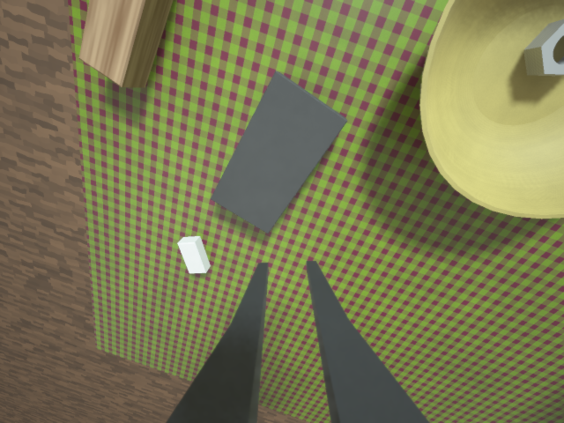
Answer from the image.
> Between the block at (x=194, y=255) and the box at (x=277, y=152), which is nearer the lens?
box
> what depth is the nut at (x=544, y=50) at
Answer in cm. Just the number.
16.9
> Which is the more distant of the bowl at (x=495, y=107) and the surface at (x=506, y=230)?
surface at (x=506, y=230)
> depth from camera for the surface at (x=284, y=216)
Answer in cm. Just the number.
27.9
